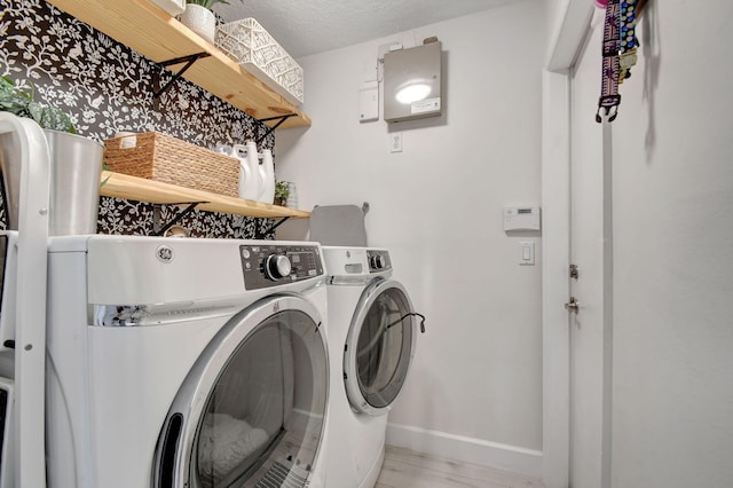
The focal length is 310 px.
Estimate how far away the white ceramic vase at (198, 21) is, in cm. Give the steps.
Endpoints: (180, 16), (214, 40)
Physical size ≈ 17.7 cm
Size in pixels = √((214 − 180)² + (40 − 16)²) = 42 px
Distance from the camera = focal length × physical size / size in pixels = 310 × 17.7 / 42 = 130.6 cm
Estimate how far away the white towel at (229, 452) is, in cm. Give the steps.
Endpoints: (216, 413), (216, 483)
Physical size ≈ 15.4 cm
Size in pixels = 483 − 413 = 70 px
Distance from the camera = focal length × physical size / size in pixels = 310 × 15.4 / 70 = 68.2 cm
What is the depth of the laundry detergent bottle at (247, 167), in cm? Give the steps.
Endpoints: (247, 140), (257, 201)
Physical size ≈ 31.8 cm
Size in pixels = √((257 − 247)² + (201 − 140)²) = 62 px
Distance from the camera = focal length × physical size / size in pixels = 310 × 31.8 / 62 = 159.0 cm
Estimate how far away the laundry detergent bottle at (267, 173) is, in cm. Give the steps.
Endpoints: (267, 148), (268, 204)
Physical size ≈ 29.9 cm
Size in pixels = √((268 − 267)² + (204 − 148)²) = 56 px
Distance from the camera = focal length × physical size / size in pixels = 310 × 29.9 / 56 = 165.5 cm
